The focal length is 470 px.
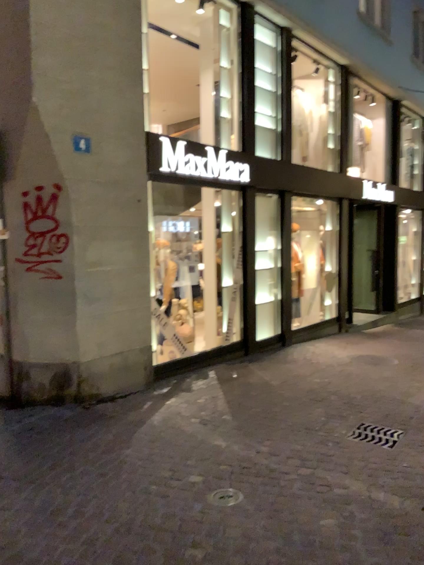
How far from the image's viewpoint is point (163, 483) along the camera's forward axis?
117 inches

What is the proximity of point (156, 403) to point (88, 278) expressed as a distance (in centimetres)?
140

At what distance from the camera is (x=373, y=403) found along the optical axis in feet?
15.3

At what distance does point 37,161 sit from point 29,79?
725 millimetres

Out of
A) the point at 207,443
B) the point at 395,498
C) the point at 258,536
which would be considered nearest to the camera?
the point at 258,536

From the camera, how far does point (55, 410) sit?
4.34 m

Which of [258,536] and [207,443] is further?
[207,443]

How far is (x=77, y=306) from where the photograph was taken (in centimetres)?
454

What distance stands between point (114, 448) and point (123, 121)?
325 cm

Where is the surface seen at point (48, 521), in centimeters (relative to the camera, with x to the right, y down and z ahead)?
(-87, 131, 253)

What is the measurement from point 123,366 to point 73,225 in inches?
62.0

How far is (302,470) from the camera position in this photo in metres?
3.17

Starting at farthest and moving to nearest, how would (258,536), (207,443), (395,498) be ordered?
(207,443), (395,498), (258,536)

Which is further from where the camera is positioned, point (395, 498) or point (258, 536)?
point (395, 498)

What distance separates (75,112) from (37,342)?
224 cm

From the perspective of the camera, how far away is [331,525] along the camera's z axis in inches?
99.3

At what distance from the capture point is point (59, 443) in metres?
3.57

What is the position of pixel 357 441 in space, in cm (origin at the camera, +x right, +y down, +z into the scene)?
(116, 130, 371)

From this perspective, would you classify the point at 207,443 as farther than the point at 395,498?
Yes

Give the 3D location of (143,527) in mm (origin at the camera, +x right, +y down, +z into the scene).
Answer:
(-357, 1327, 2484)

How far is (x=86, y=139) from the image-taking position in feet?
15.0

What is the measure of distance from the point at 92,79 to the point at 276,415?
12.0 ft

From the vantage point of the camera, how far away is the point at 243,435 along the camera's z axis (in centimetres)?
381
